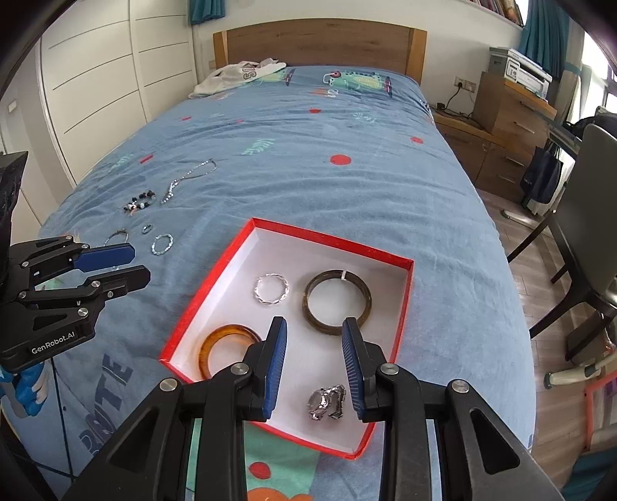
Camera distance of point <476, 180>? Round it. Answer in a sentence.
From the lens, point <476, 180> is about 129 centimeters away.
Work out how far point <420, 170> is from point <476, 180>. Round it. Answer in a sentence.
As the crow flies, point <420, 170> to point <476, 180> is 129 centimeters.
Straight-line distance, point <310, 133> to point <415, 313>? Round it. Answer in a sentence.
Measured point to point, point <310, 133> and point <415, 313> are 51 centimeters apart.
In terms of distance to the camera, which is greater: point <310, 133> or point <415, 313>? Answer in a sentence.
Looking at point <310, 133> and point <415, 313>, the one further back is point <310, 133>.
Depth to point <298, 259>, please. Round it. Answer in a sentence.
Point <298, 259> lies at roughly 29 centimeters from the camera.
